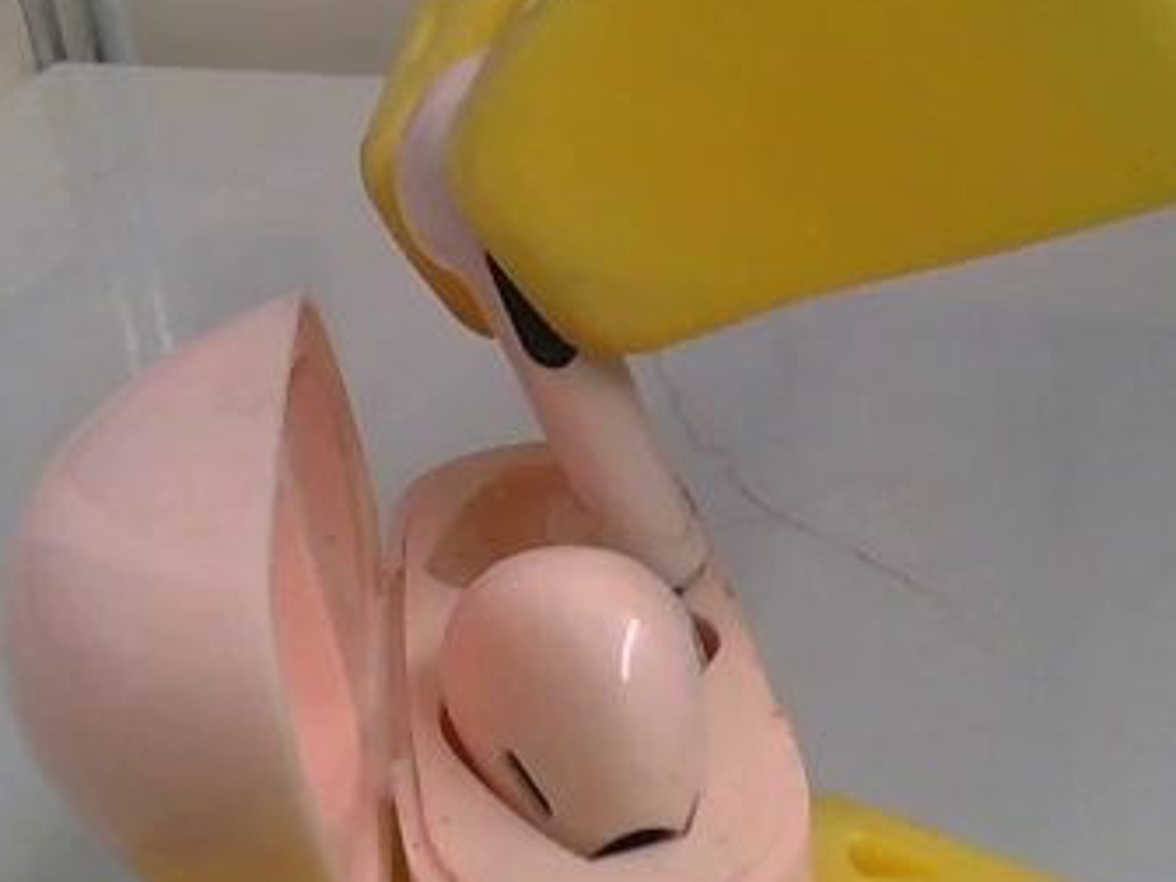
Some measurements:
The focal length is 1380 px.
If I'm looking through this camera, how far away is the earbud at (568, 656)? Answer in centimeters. Around 6.9 cm
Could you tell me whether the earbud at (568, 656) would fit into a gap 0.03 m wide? Yes
